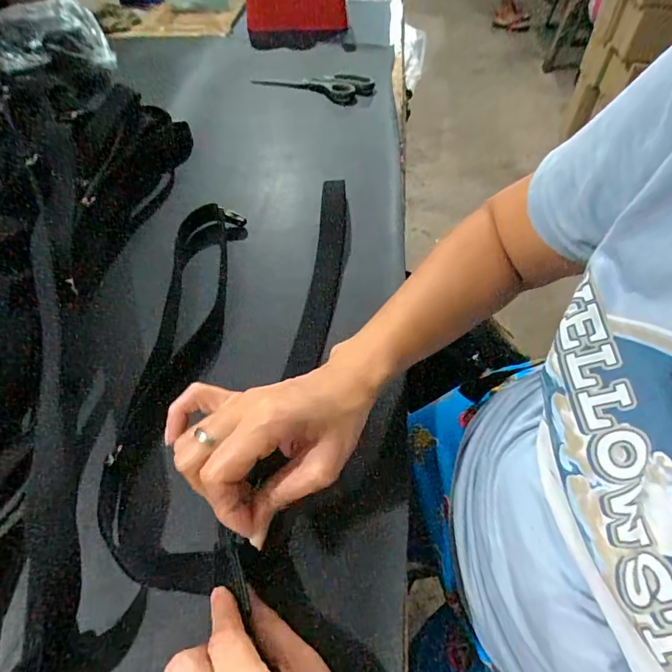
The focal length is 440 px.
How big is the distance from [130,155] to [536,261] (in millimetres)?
501

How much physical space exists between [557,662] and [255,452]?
0.211m

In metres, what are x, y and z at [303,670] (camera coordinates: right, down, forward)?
(-0.017, 0.170, 0.226)

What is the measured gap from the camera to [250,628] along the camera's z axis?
9.44 inches

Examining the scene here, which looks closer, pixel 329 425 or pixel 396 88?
pixel 329 425

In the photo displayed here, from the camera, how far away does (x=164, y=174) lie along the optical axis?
57.8 centimetres

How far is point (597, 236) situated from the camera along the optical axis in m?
0.264

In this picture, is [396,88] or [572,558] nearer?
[572,558]

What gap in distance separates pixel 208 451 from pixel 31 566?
0.542ft

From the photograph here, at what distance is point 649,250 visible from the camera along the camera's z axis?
0.723 feet

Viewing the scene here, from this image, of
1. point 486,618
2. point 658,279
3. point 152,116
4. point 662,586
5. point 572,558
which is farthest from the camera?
point 152,116

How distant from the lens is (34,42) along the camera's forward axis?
0.646m

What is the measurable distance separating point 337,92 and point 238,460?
0.672m

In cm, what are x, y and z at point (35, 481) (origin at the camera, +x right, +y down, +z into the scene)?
(-21.8, 10.6, 32.2)

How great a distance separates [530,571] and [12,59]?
923 mm

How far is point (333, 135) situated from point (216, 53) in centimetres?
34.3

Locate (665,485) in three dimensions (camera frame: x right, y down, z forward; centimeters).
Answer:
(13.7, 6.2, 18.5)

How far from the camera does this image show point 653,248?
219 mm

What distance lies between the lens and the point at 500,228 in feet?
1.198

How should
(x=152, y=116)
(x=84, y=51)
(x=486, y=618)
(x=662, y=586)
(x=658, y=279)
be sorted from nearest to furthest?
(x=662, y=586), (x=658, y=279), (x=486, y=618), (x=152, y=116), (x=84, y=51)

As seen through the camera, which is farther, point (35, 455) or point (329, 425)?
point (35, 455)

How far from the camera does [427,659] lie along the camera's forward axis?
0.339 metres

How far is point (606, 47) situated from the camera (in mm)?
1743
